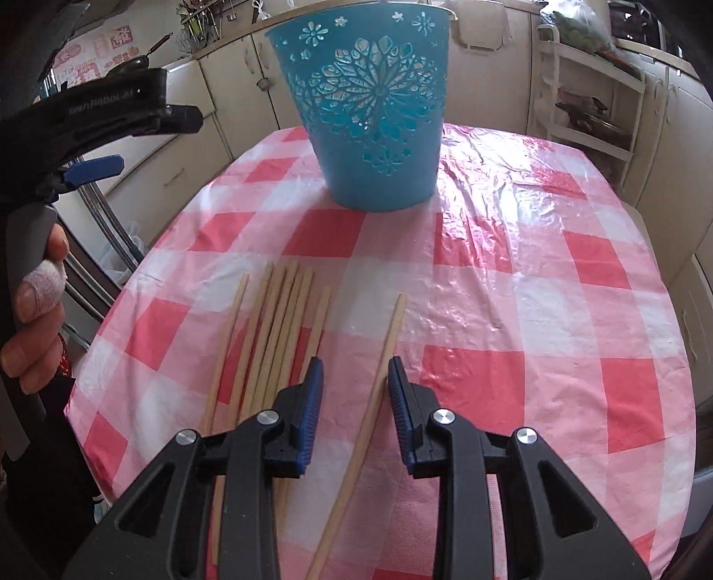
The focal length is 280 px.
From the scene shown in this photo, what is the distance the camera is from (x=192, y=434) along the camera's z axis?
0.06 m

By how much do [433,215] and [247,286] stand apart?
0.490 feet

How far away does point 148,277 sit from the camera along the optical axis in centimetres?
21.3

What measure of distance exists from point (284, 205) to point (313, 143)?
72mm

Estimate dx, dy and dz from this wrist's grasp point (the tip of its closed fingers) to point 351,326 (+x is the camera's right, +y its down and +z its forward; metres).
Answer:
(-0.004, -0.021, 0.023)

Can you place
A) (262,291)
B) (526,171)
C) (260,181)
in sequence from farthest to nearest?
(260,181) → (526,171) → (262,291)

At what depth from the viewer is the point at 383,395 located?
0.412 feet

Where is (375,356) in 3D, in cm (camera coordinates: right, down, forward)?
(1.0, 3.0, 13.9)

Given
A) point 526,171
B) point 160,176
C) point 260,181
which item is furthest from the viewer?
point 160,176

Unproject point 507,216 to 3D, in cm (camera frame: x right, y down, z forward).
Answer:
(12.1, -6.6, 18.9)

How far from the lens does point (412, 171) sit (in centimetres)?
18.5

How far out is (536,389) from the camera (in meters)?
0.11

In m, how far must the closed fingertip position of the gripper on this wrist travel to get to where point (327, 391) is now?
0.02

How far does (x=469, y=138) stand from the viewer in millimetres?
282

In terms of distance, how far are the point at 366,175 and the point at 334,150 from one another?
0.03m

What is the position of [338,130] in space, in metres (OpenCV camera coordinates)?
(-0.012, -0.112, 0.158)

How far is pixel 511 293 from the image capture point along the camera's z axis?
0.485ft

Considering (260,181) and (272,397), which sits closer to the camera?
(272,397)

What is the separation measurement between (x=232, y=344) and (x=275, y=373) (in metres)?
0.04

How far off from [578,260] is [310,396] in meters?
0.20

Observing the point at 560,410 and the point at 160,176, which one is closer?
the point at 560,410

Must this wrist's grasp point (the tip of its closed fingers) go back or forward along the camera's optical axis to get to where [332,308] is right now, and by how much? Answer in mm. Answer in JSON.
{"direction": "forward", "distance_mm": 32}

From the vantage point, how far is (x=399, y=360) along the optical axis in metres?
0.12

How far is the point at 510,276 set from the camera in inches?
6.12

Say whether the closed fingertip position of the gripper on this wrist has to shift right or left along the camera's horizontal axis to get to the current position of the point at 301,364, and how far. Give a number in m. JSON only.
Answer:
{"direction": "left", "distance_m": 0.031}

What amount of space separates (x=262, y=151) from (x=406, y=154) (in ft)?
0.87
